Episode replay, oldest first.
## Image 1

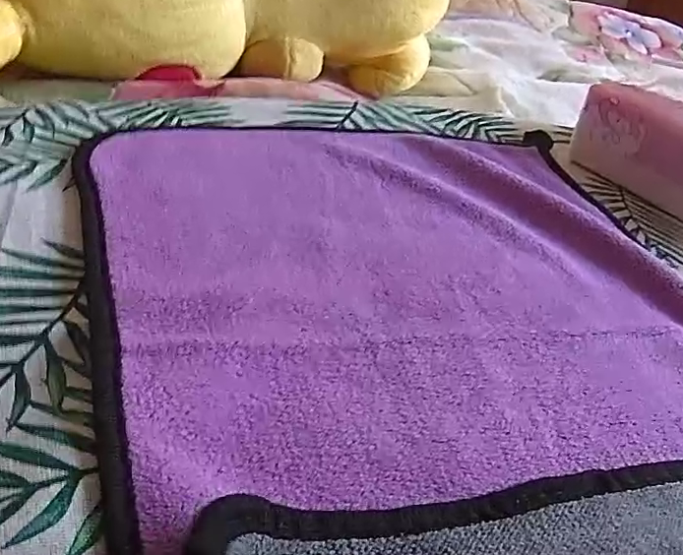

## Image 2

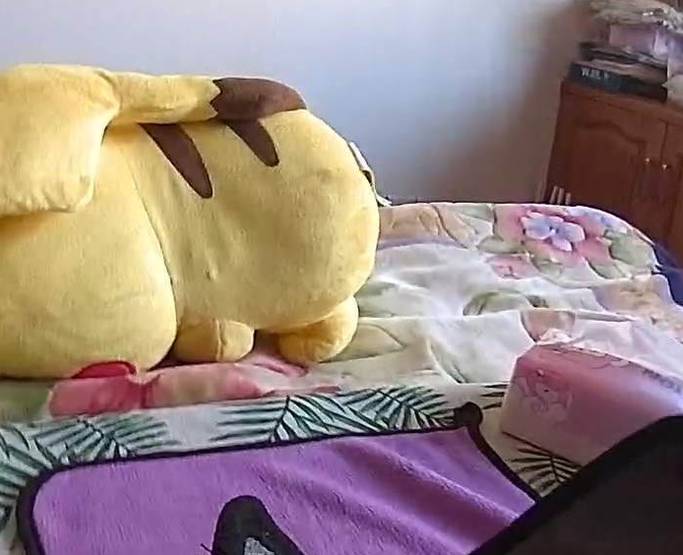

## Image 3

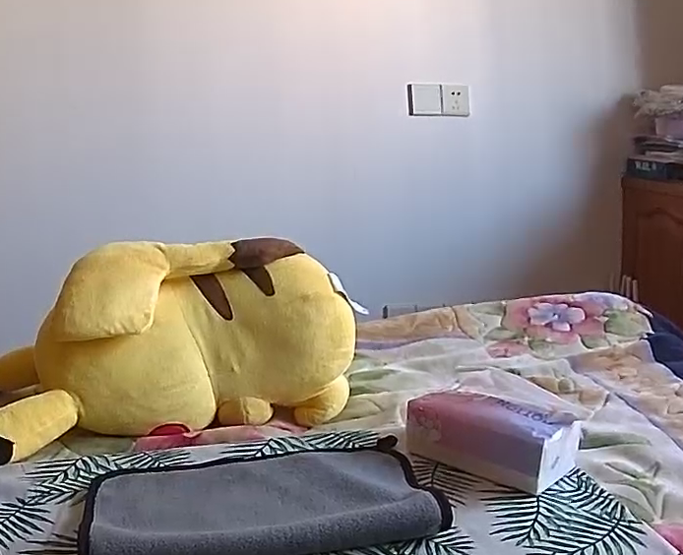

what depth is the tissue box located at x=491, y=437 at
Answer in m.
0.660 m

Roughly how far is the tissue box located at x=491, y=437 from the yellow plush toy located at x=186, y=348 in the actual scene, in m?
0.368 m

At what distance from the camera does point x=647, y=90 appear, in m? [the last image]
2.064 m

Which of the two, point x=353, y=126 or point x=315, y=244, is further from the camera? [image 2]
point x=353, y=126

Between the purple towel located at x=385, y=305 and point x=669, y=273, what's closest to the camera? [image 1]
the purple towel located at x=385, y=305

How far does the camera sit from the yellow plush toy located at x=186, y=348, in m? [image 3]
0.831 m

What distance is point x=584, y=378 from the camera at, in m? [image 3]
1.000 m

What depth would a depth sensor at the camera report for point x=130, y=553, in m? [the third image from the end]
0.161 m

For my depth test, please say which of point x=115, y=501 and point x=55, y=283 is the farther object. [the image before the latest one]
point x=55, y=283

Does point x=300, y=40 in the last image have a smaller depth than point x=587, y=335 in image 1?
no

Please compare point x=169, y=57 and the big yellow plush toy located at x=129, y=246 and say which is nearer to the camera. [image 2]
the big yellow plush toy located at x=129, y=246

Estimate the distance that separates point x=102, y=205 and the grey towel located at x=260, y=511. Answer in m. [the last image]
1.377 m

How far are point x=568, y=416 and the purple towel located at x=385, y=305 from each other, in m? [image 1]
0.080 m

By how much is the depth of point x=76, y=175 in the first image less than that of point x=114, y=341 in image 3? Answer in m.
0.466 m

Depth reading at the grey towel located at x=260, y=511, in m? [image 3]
0.590 m

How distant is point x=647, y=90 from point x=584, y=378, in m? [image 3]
1.420 m

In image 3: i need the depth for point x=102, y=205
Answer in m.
1.798 m

